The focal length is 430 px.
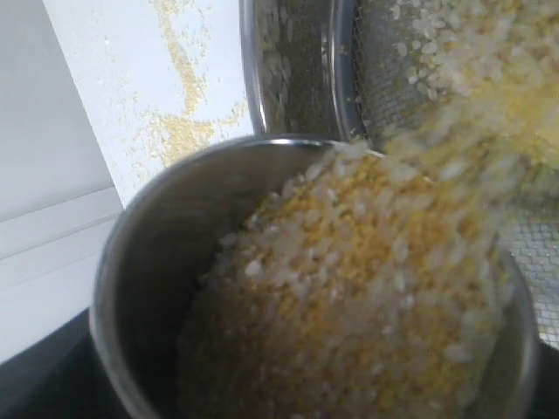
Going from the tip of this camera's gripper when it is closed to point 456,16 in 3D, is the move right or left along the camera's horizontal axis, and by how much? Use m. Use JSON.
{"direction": "right", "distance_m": 0.051}

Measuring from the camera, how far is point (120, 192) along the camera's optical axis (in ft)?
1.66

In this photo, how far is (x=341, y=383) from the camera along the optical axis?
69mm

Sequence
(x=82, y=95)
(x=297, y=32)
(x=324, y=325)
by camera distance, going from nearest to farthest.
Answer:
1. (x=324, y=325)
2. (x=297, y=32)
3. (x=82, y=95)

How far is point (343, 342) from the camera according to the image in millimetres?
79

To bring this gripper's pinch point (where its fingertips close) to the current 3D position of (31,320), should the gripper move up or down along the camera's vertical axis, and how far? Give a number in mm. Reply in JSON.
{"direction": "down", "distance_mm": 210}

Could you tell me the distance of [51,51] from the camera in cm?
88.4

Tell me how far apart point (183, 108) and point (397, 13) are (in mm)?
200

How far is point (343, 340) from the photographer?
79mm

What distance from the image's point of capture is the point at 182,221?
101 mm

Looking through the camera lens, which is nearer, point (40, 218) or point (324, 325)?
point (324, 325)

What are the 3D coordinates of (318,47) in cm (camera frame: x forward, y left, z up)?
(16.1, -1.5, 5.3)

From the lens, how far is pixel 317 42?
160mm

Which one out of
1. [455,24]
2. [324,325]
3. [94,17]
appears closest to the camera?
[324,325]

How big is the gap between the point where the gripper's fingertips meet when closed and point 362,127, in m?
0.08

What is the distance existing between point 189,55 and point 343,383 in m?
0.25

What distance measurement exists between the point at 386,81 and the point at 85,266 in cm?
85.6

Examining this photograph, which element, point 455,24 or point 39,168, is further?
point 39,168

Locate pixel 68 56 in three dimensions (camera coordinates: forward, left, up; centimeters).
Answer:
(48.4, 23.4, 14.9)

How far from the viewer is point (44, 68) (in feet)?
2.87

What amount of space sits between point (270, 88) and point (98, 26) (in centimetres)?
30.1

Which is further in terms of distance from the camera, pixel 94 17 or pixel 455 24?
pixel 94 17

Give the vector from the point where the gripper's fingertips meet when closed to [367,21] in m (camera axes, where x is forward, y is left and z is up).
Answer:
(0.033, -0.030, 0.091)

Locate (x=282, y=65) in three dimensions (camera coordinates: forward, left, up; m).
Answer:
(0.154, -0.001, 0.044)

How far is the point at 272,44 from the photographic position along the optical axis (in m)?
0.15

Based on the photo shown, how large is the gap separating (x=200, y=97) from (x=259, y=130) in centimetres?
14.5

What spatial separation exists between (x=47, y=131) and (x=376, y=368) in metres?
0.93
